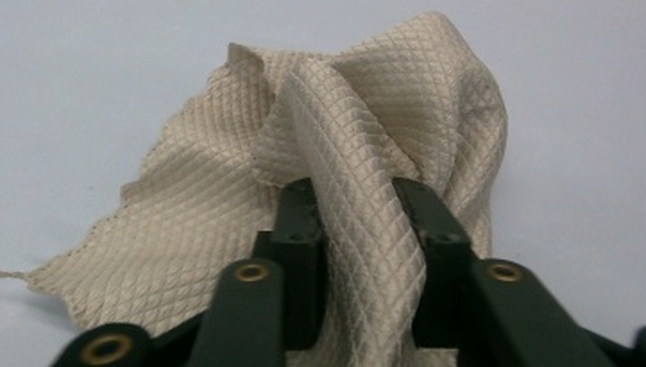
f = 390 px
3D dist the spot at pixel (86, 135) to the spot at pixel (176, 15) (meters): 0.067
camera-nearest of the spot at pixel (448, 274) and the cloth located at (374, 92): spot at pixel (448, 274)
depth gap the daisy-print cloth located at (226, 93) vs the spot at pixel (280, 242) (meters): Daisy-print cloth not visible
